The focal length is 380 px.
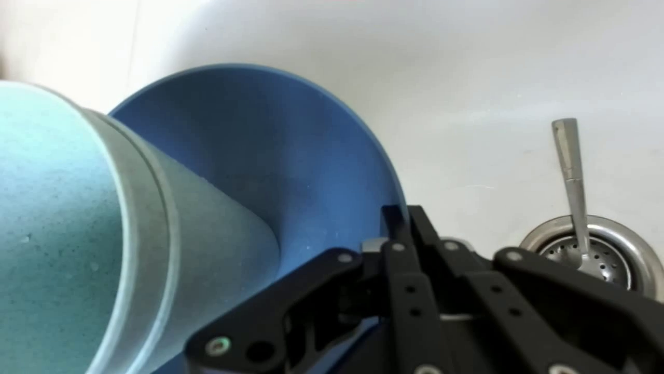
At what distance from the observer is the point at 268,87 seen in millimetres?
181

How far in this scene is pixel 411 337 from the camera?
0.258 feet

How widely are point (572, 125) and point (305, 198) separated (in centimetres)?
26.8

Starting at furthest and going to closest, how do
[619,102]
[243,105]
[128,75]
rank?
[619,102] → [128,75] → [243,105]

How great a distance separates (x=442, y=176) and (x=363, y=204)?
0.663 ft

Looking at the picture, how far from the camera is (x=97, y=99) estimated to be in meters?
0.296

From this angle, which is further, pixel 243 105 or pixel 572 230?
pixel 572 230

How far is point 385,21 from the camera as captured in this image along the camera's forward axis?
383 mm

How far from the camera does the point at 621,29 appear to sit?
33.1 cm

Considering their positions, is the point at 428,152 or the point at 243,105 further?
the point at 428,152

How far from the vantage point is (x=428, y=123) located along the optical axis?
38.7 cm

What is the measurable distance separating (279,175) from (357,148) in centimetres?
6.0

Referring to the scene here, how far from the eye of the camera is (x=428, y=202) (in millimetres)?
379

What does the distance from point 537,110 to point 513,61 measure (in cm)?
5.1

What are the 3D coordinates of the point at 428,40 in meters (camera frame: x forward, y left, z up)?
(0.376, -0.093, 0.148)

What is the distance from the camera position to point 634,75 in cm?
33.0

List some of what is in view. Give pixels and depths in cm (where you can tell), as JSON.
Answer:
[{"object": "metal utensil", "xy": [573, 182], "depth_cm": 33.9}, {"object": "bowl", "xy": [290, 135], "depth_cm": 20.2}, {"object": "cups", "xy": [218, 234]}]

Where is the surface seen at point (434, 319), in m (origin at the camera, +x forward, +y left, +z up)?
(0.086, -0.023, -0.029)
